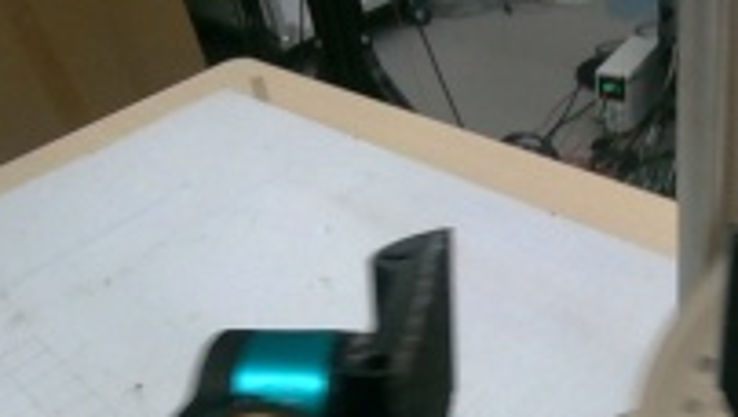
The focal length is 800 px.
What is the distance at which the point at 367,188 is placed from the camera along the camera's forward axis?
1.874 feet

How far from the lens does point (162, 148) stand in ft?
2.30

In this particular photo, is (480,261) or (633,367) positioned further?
(480,261)

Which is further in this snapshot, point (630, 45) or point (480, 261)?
point (630, 45)

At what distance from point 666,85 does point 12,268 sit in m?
1.46

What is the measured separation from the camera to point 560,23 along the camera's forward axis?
2.43 meters

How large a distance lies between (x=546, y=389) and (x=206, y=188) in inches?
13.25

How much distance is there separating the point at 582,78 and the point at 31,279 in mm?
1702

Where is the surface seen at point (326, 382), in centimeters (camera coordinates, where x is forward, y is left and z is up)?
(7.9, 0.4, -1.7)

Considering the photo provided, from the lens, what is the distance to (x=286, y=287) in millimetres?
497

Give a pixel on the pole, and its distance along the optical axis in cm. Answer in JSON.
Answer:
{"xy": [717, 49], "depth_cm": 17.1}

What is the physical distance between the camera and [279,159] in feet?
2.09

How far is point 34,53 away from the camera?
6.703 feet

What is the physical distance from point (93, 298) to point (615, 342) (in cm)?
33.1

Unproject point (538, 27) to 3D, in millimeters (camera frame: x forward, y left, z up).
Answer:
(2442, -529, 558)

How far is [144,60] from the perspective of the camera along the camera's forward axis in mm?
2159

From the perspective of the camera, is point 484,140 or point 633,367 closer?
point 633,367

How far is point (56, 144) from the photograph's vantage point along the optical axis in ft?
2.50
